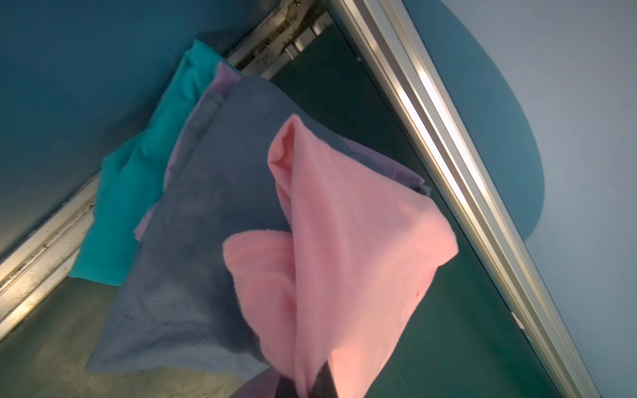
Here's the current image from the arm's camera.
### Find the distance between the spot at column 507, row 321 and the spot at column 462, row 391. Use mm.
142

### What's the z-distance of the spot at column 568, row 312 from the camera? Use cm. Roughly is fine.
37

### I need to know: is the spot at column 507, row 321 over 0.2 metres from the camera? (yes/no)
Yes

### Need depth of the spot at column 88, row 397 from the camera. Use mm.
209

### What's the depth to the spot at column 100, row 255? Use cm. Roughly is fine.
17

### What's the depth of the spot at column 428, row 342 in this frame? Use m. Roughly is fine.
0.38

